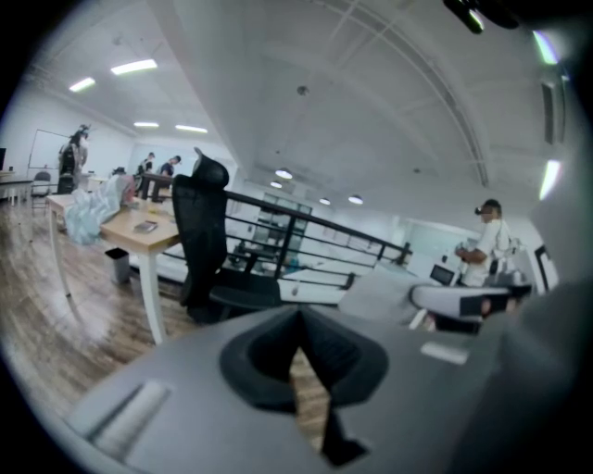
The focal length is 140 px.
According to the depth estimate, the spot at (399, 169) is 10 feet from the camera.
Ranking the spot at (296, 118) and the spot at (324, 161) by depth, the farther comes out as the spot at (324, 161).
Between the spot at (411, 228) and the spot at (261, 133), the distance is 22 feet.
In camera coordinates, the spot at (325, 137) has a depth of 10 feet.
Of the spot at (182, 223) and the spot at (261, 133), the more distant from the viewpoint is the spot at (261, 133).
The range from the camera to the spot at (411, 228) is 16 feet.
